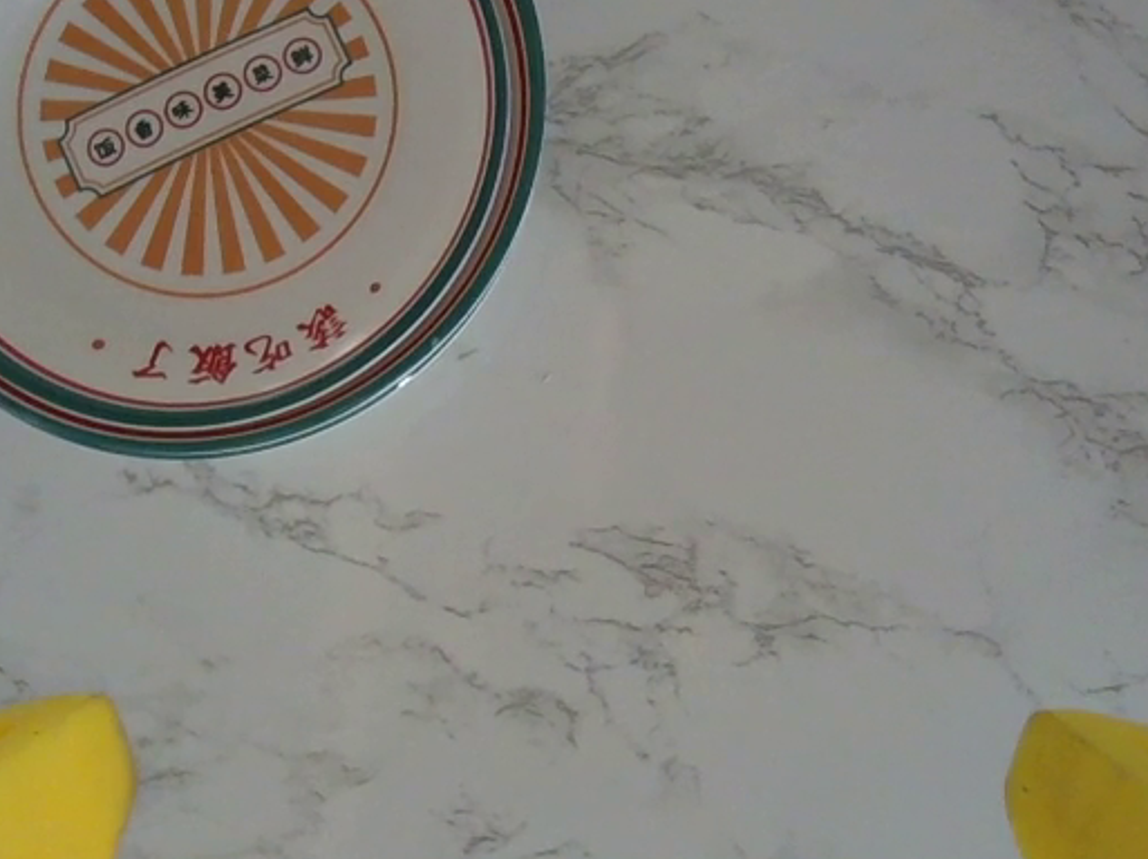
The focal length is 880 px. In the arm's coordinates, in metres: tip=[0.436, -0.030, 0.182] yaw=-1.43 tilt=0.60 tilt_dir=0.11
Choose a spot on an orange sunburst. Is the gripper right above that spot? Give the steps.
Orange sunburst: pixel (186, 168)
Spot straight below the gripper: (562, 622)
Offset right in the picture ≈ -0.111 m
Offset up in the picture ≈ 0.131 m
Picture right, in the arm's axes = (cos(yaw), sin(yaw)) = (cos(-1.43), sin(-1.43)) = (0.140, -0.990)
Picture up, in the arm's axes = (-sin(yaw), cos(yaw)) = (0.990, 0.140)
Move = offset right · picture right + offset up · picture up = -0.111 · (0.140, -0.990) + 0.131 · (0.990, 0.140) = (0.114, 0.128) m
New position = tip + move = (0.436, -0.030) + (0.114, 0.128) = (0.550, 0.098) m
Length of the move = √(0.114² + 0.128²) = 0.171 m
Lined up (within 0.02 m)? 0.171 ≥ 0.02, so no
